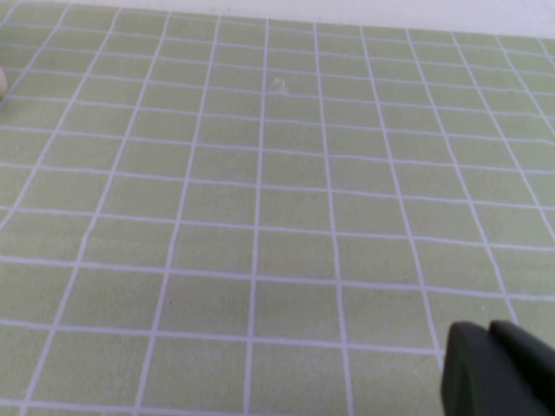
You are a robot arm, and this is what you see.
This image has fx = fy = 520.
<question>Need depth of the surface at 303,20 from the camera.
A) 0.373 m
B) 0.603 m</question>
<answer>B)</answer>
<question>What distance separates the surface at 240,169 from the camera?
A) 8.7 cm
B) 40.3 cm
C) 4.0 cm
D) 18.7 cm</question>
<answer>B)</answer>
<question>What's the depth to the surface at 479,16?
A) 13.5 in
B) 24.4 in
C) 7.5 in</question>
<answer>B)</answer>
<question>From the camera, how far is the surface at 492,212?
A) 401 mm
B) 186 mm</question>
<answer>A)</answer>
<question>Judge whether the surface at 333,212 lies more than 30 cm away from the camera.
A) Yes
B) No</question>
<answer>A)</answer>
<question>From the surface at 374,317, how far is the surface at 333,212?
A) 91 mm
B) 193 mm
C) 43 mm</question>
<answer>A)</answer>
